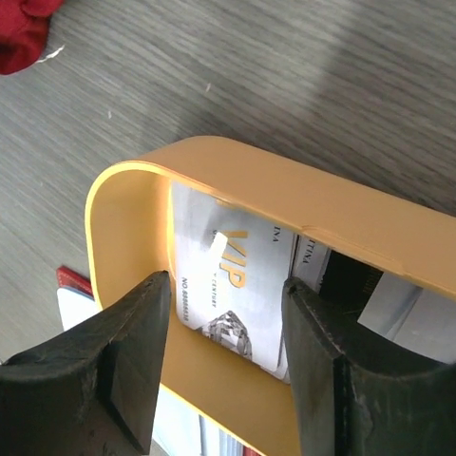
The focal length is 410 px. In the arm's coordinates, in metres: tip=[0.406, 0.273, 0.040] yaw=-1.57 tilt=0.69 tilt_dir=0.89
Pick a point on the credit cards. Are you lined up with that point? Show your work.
Credit cards: pixel (234, 285)
Where the gripper would land, going straight down: (239, 270)
Gap right in the image ~ -0.002 m
Gap up in the image ~ -0.008 m
Image right, in the arm's axes = (cos(yaw), sin(yaw)) = (cos(-1.57), sin(-1.57)) = (0.001, -1.000)
Image up, in the arm's axes = (-sin(yaw), cos(yaw)) = (1.000, 0.001)
Move = gap right * image right + gap up * image up = -0.002 * (0.001, -1.000) + (-0.008) * (1.000, 0.001) = (-0.008, 0.002) m
Target = tip + move = (0.406, 0.273) + (-0.008, 0.002) = (0.398, 0.275) m
Length of the move = sqrt((-0.008)**2 + 0.002**2) = 0.008 m
Lined up (within 0.02 m)? 0.008 < 0.02, so yes
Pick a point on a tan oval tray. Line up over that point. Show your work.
Tan oval tray: pixel (329, 218)
Where the gripper would land, going straight down: (239, 270)
Gap right in the image ~ 0.040 m
Gap up in the image ~ 0.040 m
Image right, in the arm's axes = (cos(yaw), sin(yaw)) = (cos(-1.57), sin(-1.57)) = (0.001, -1.000)
Image up, in the arm's axes = (-sin(yaw), cos(yaw)) = (1.000, 0.001)
Move = gap right * image right + gap up * image up = 0.040 * (0.001, -1.000) + 0.040 * (1.000, 0.001) = (0.040, -0.040) m
Target = tip + move = (0.406, 0.273) + (0.040, -0.040) = (0.446, 0.233) m
Length of the move = sqrt(0.040**2 + (-0.040)**2) = 0.057 m
Lined up before the move (within 0.02 m)? 0.057 >= 0.02, so no
